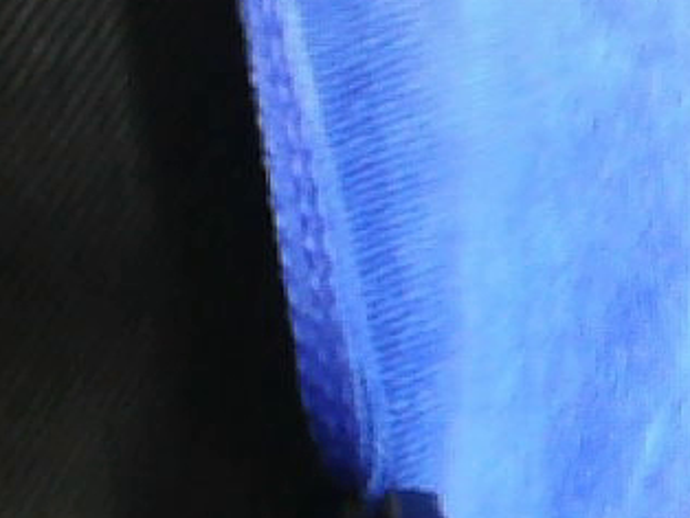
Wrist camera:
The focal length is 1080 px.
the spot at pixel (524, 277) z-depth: 18.6 cm
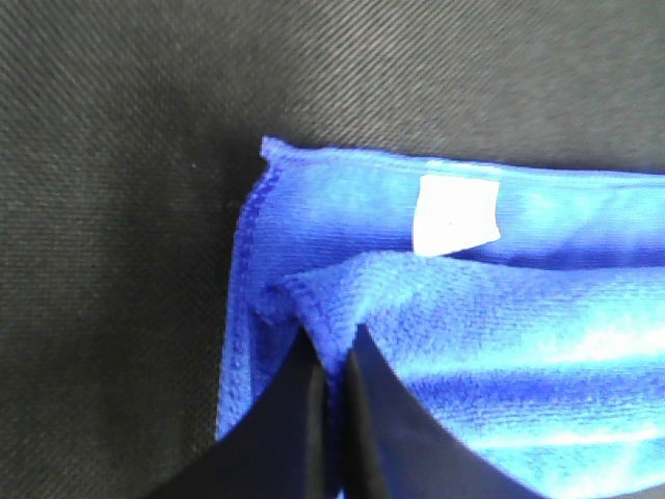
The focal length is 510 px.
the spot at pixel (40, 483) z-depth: 12.7 cm
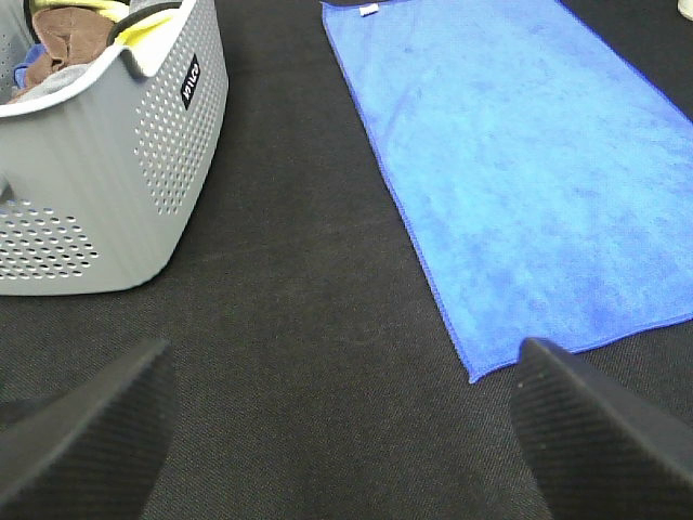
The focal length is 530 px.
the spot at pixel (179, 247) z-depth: 47.1 cm
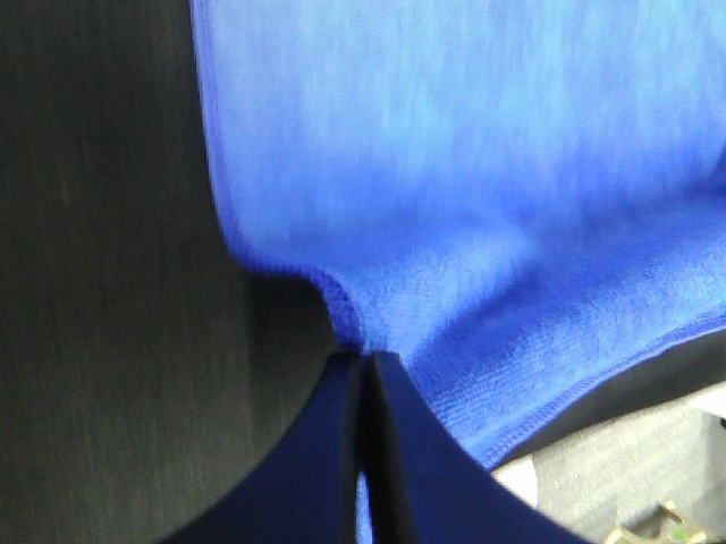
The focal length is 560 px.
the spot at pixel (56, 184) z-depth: 14.3 cm
